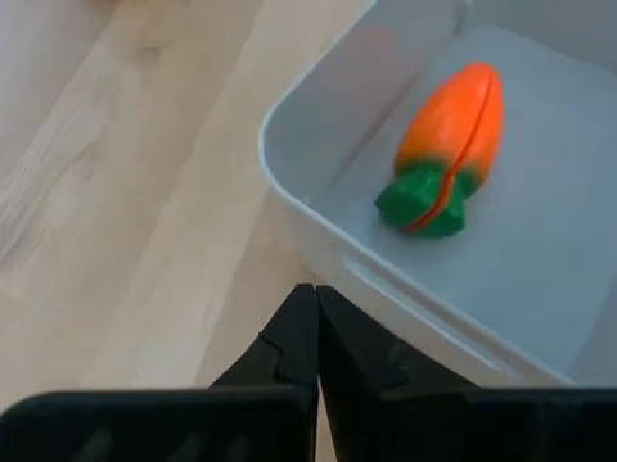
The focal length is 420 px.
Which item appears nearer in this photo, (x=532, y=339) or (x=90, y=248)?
(x=532, y=339)

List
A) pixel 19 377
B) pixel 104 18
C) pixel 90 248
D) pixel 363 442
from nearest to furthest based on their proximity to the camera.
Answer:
pixel 363 442
pixel 19 377
pixel 90 248
pixel 104 18

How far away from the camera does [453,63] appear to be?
0.231 meters

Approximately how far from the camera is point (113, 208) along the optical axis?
20.4 centimetres

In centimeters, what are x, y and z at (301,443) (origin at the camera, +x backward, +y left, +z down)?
(-3.6, 0.1, 1.9)

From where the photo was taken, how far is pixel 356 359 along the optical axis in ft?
0.225

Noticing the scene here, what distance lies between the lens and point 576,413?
0.122 ft

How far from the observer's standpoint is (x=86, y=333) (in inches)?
7.07

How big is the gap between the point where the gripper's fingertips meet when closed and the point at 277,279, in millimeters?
80

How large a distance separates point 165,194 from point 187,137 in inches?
1.38

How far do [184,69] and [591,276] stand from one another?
0.231 meters

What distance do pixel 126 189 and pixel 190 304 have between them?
2.86 inches

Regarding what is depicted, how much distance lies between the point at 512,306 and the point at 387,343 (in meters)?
0.128

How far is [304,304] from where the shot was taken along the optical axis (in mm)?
92

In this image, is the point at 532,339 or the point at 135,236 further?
the point at 135,236

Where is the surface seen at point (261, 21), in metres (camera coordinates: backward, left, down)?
(-0.254, 0.029, -0.129)

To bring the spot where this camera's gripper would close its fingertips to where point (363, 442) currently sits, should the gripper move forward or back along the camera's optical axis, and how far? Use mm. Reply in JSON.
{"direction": "back", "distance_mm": 42}

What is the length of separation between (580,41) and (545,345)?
0.524ft

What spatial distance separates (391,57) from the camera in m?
0.194

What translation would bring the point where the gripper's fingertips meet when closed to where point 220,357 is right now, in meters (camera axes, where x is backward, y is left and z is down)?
(-0.065, 0.040, 0.034)

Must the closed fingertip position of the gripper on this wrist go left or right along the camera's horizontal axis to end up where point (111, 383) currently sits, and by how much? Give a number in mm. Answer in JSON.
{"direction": "left", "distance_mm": 87}

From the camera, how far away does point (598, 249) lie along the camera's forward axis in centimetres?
18.8

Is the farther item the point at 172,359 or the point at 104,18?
the point at 104,18

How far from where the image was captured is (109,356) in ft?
0.575

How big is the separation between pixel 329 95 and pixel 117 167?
0.400ft

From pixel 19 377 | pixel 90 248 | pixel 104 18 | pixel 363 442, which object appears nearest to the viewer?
pixel 363 442

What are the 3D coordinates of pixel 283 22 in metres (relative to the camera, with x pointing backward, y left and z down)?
(-0.253, 0.016, -0.127)
